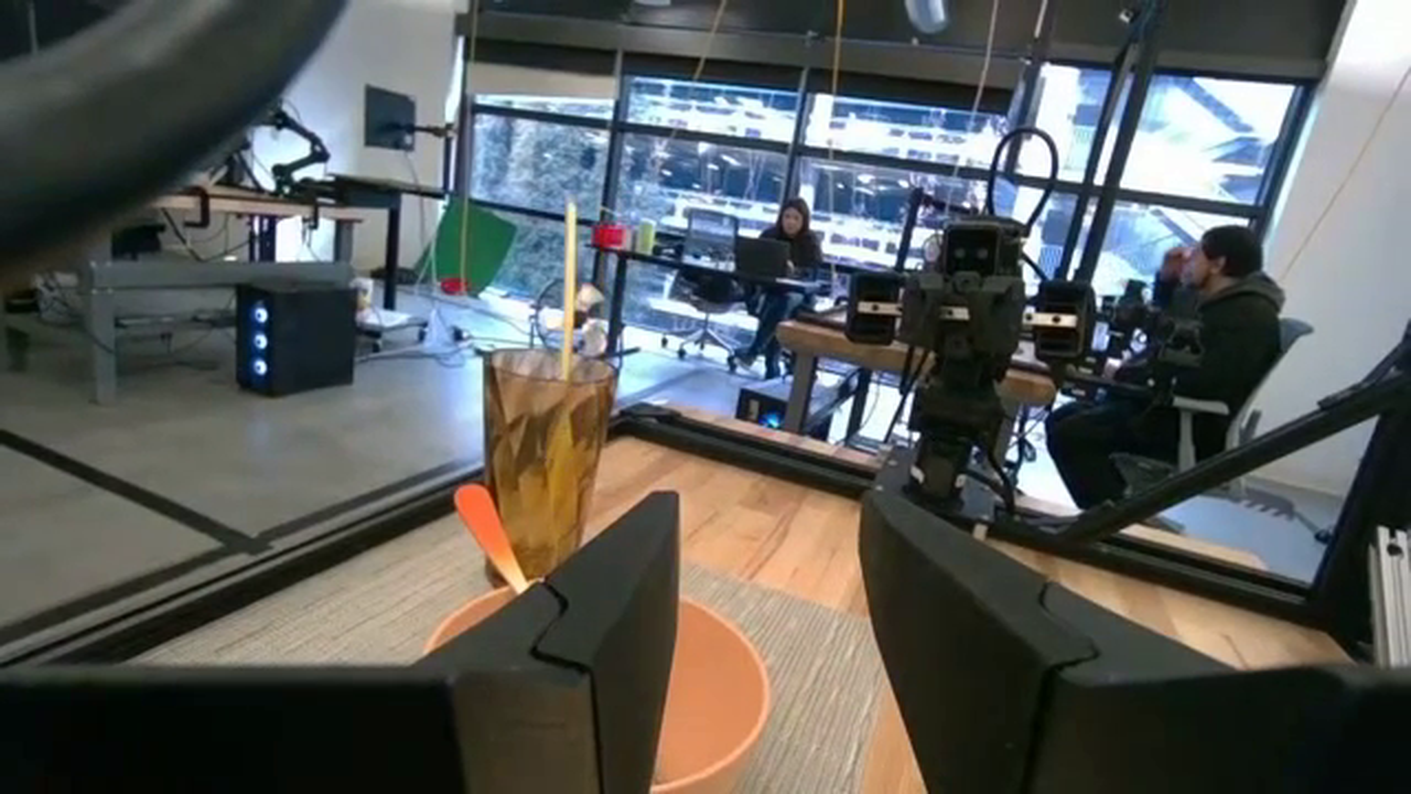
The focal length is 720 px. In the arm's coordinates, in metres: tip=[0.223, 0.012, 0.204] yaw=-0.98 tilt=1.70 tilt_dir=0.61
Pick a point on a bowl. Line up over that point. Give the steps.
Bowl: at (706, 676)
Going straight down, the gripper lands: below the image
Error right in the image: about 0.009 m
Error up in the image: about 0.200 m
Image right, in the arm's axes = (cos(yaw), sin(yaw)) = (cos(-0.98), sin(-0.98)) = (0.557, -0.830)
Image up, in the arm's axes = (-sin(yaw), cos(yaw)) = (0.830, 0.557)
Move = error right * image right + error up * image up = 0.009 * (0.557, -0.830) + 0.200 * (0.830, 0.557) = (0.171, 0.104) m
New position = tip + move = (0.223, 0.012) + (0.171, 0.104) = (0.394, 0.116) m
Distance to move = sqrt(0.171^2 + 0.104^2) = 0.200 m
Lined up before the move (within 0.02 m)? 0.200 >= 0.02, so no
